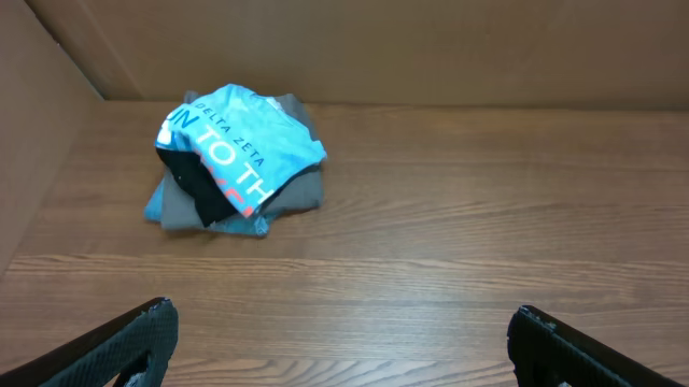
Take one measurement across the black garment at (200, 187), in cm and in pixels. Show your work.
Actual size ~ 13.0 cm
Opposite edges: (177, 152), (221, 219)
Size in the image = sqrt((221 - 177)**2 + (219 - 152)**2) = 80 px
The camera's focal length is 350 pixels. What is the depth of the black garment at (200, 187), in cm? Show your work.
Distance from the camera = focal length * actual size / size in the image = 350 * 13.0 / 80 = 56.9 cm
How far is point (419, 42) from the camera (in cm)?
64.6
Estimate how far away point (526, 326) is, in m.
0.088
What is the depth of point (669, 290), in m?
0.590
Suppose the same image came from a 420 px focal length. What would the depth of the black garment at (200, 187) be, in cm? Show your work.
Distance from the camera = focal length * actual size / size in the image = 420 * 13.0 / 80 = 68.2 cm
